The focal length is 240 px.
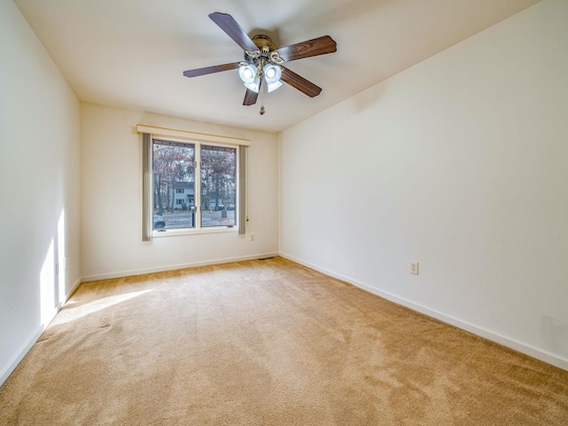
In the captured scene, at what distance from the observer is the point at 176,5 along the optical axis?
1543 millimetres

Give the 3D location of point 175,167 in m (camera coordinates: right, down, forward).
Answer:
(-1.71, -0.71, 3.64)

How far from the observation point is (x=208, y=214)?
3.95 m

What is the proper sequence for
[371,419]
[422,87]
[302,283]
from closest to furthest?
[371,419]
[422,87]
[302,283]

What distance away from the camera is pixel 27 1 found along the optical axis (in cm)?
149

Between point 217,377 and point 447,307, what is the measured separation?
6.48 feet

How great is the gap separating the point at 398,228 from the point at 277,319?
1528mm

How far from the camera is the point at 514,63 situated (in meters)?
1.70

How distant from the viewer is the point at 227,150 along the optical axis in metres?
4.07

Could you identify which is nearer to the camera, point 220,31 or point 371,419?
point 371,419

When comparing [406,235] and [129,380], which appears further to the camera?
[406,235]

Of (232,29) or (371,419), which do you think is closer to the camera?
(371,419)

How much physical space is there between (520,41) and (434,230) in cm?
147

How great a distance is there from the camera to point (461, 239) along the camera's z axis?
2.02m

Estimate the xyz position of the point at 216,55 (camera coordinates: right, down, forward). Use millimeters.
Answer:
(-610, -1409, 2083)

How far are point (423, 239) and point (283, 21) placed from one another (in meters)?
2.19

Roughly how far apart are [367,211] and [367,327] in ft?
4.26

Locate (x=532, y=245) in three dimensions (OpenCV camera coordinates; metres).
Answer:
(1.71, 0.22, 1.66)

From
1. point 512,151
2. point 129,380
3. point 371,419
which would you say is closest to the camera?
point 371,419

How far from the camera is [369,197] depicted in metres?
2.77

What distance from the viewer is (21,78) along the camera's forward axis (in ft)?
5.19

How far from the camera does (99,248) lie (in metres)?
3.12

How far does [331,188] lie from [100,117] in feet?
10.8
